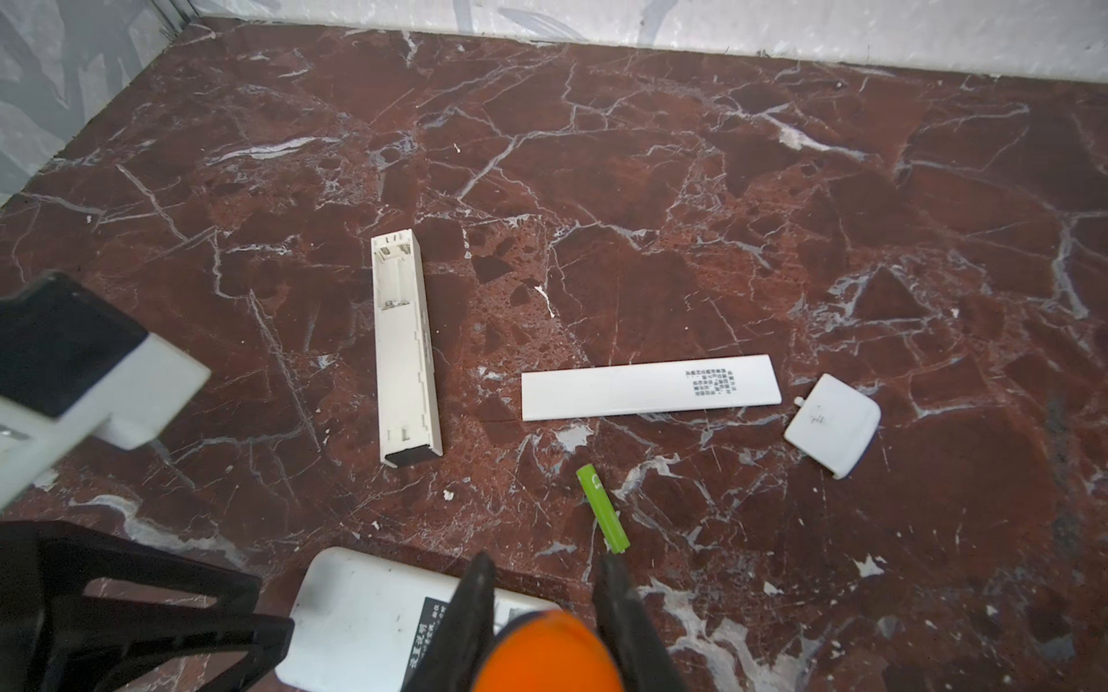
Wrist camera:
Using a camera-centered coordinate system with x right, y down, z forward, where is the slim white remote, in inches?

-3.2, 0.1, 9.3

